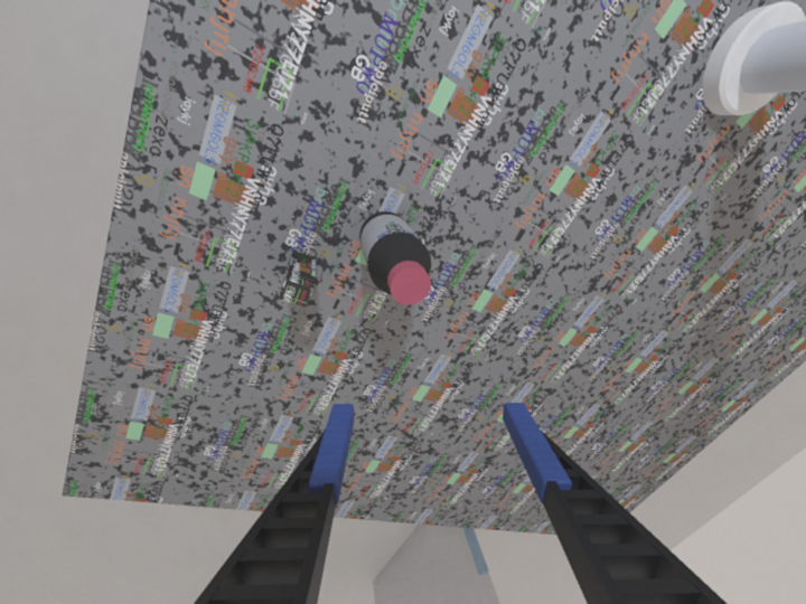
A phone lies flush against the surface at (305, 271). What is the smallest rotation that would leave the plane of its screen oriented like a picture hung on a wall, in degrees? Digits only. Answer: 0
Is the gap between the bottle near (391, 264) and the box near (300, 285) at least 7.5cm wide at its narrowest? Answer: No.
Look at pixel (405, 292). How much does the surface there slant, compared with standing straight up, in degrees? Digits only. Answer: 90
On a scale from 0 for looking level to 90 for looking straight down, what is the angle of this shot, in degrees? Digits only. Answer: 59
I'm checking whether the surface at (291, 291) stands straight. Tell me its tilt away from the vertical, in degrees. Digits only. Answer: 90
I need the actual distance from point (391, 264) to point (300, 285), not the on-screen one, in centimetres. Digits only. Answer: 8.2
